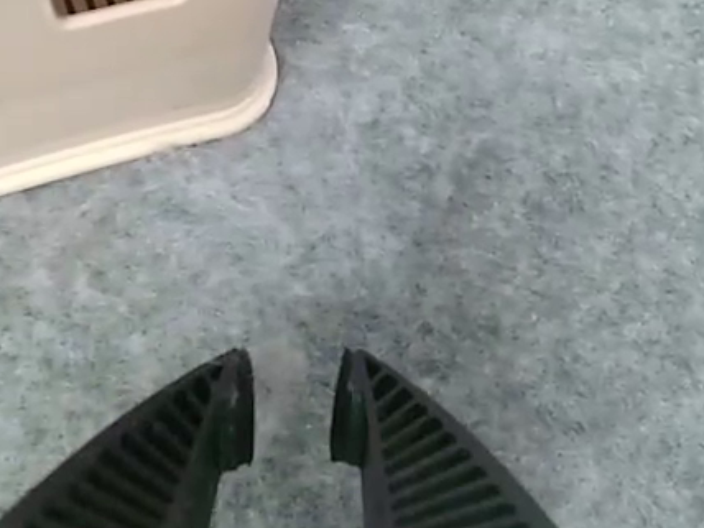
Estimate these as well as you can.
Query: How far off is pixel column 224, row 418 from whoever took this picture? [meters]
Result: 0.114 meters
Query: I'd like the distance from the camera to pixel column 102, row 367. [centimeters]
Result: 15.7 centimeters
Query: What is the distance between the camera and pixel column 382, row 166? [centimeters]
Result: 18.3 centimeters
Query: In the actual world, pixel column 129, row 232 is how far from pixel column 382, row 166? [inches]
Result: 2.5 inches
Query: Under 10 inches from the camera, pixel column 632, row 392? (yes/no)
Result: yes
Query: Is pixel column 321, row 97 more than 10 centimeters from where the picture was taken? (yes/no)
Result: yes
